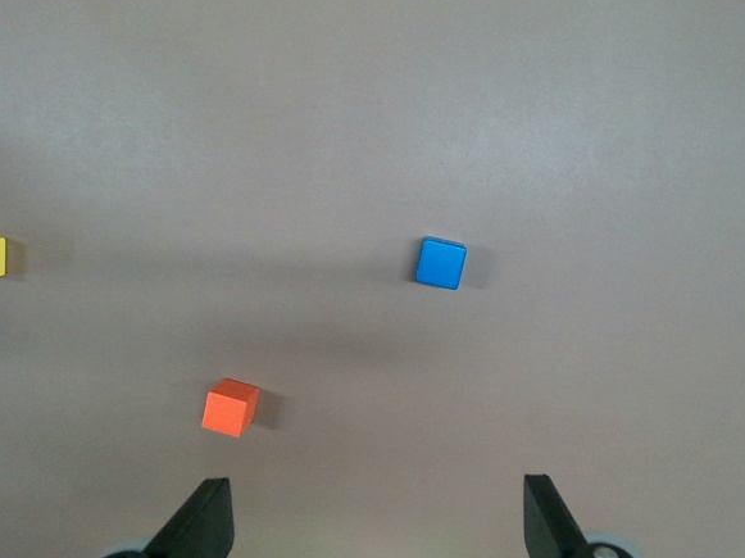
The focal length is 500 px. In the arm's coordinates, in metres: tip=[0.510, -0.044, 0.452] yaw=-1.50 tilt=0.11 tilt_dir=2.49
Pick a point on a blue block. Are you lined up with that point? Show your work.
Blue block: pixel (440, 268)
Spot straight below the gripper: (424, 284)
Offset right in the image ≈ 0.019 m
Offset up in the image ≈ 0.019 m
Image right, in the arm's axes = (cos(yaw), sin(yaw)) = (cos(-1.50), sin(-1.50)) = (0.071, -0.997)
Image up, in the arm's axes = (-sin(yaw), cos(yaw)) = (0.997, 0.071)
Move = offset right × image right + offset up × image up = 0.019 × (0.071, -0.997) + 0.019 × (0.997, 0.071) = (0.020, -0.018) m
Goal = tip + move = (0.510, -0.044) + (0.020, -0.018) = (0.530, -0.062) m
Distance to move = √(0.020² + (-0.018)²) = 0.027 m
Lined up (within 0.02 m)? 0.027 ≥ 0.02, so no
